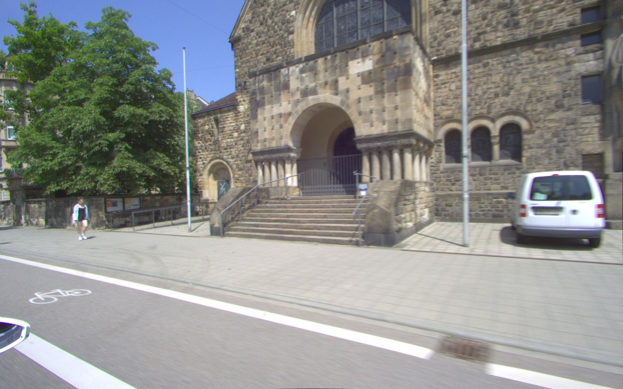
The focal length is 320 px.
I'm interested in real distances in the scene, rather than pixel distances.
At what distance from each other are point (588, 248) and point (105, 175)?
1912cm

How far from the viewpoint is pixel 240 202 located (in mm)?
12817

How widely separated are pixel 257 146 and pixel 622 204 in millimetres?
13489

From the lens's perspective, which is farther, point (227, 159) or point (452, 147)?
point (227, 159)

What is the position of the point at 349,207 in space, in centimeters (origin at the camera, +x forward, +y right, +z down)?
(1145, 136, 25)

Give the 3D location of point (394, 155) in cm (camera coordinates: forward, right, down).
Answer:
(1133, 294, -155)

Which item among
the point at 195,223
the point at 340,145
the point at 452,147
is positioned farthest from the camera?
the point at 195,223

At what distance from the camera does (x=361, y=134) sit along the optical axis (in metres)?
11.8

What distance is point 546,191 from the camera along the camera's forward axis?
8.97m

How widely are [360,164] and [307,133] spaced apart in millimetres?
4597

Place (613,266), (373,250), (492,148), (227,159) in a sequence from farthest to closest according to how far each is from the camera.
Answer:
(227,159)
(492,148)
(373,250)
(613,266)

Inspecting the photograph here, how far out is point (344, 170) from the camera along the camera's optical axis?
520 inches

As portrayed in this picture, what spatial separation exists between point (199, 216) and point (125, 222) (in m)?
4.88

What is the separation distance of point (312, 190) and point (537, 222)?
8.40 meters

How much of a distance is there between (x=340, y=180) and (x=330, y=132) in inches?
92.7

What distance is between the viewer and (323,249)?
8.91m

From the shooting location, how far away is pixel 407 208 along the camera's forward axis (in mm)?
9977

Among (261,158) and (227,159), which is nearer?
(261,158)

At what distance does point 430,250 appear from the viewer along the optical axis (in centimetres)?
818

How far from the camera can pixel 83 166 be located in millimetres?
15832

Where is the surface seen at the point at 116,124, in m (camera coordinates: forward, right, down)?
(17.33, -10.60, -3.96)

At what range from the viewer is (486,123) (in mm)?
12863

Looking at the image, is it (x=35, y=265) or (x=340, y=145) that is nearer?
(x=35, y=265)
